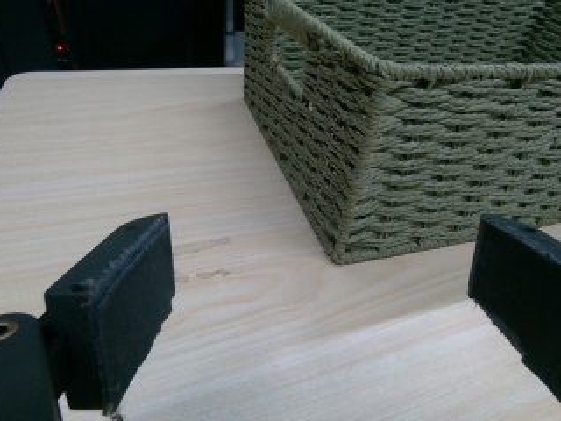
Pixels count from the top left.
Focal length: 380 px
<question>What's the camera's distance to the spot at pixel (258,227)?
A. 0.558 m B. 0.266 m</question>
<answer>B. 0.266 m</answer>
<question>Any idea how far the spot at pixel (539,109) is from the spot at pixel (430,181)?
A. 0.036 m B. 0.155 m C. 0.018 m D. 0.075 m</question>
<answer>D. 0.075 m</answer>
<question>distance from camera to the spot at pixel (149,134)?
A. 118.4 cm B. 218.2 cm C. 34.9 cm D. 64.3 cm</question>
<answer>C. 34.9 cm</answer>
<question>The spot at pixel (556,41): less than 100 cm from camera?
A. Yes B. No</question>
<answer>A. Yes</answer>
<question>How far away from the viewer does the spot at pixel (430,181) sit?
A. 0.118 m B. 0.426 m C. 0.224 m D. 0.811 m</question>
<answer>C. 0.224 m</answer>
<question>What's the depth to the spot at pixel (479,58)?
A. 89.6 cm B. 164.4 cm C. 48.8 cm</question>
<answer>C. 48.8 cm</answer>
